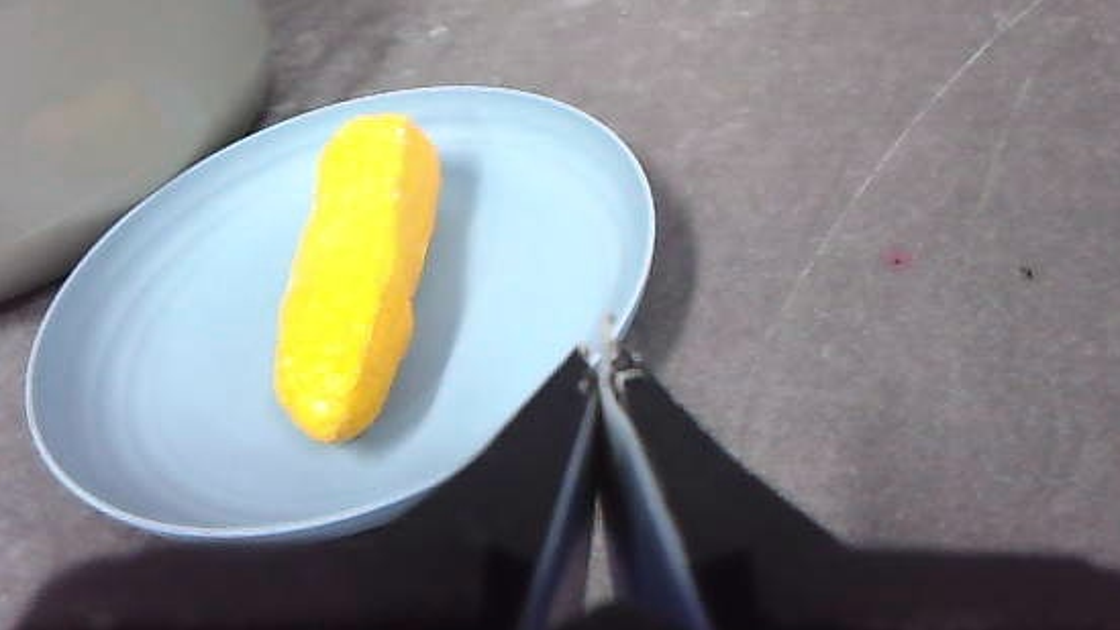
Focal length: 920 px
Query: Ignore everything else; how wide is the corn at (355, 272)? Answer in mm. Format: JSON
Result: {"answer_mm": 40}
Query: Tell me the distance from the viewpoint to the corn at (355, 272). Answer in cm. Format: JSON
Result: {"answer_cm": 27.3}
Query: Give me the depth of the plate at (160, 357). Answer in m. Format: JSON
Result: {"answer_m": 0.304}
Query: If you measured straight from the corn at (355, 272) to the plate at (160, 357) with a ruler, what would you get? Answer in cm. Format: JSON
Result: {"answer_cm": 8.4}
